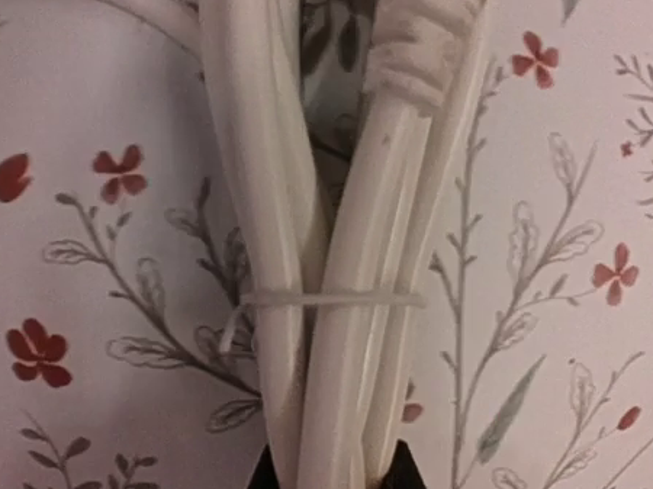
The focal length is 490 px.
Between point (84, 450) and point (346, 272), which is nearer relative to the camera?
point (346, 272)

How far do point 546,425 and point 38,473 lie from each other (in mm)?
126

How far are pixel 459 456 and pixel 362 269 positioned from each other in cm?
6.8

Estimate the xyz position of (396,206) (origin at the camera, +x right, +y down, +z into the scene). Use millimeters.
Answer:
(10, -5, 69)

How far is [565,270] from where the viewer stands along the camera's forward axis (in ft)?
0.342

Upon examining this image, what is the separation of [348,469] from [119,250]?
0.062m

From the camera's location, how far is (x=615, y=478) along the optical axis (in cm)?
11.4

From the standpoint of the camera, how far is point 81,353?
9.7 cm

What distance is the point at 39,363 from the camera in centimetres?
9.7

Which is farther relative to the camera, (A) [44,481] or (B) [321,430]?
(A) [44,481]

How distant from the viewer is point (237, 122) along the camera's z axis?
71mm

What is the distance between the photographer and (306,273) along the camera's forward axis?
70 millimetres

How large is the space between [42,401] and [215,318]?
0.048 meters

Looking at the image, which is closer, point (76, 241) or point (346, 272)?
point (346, 272)

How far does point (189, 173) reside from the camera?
95 millimetres

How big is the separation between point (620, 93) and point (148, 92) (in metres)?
0.107

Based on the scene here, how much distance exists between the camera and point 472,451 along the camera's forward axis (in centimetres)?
10.8

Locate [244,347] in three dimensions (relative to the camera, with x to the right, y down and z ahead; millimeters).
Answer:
(-17, 21, 100)

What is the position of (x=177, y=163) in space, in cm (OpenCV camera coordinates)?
(-3.0, -1.6, 9.4)

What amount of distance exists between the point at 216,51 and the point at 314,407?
5.5cm

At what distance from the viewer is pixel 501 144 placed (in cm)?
10.0
